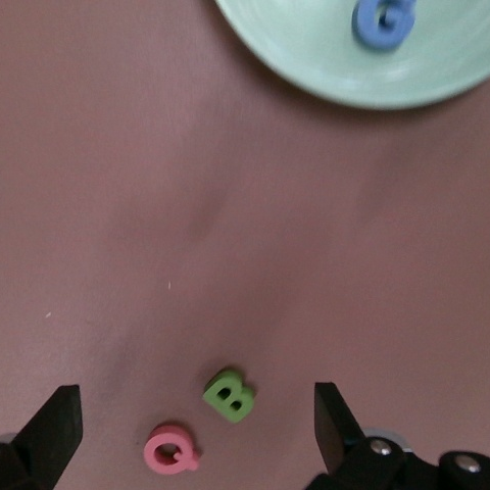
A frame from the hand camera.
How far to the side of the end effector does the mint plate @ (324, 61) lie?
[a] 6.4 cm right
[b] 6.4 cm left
[a] 6.4 cm right
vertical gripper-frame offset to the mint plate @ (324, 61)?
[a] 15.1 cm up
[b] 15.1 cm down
[a] 15.1 cm up
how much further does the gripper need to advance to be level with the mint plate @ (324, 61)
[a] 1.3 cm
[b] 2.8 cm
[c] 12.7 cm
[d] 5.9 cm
[d] 5.9 cm
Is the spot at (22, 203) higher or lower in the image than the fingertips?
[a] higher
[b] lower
[a] higher
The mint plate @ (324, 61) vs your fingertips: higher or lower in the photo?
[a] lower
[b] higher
[b] higher
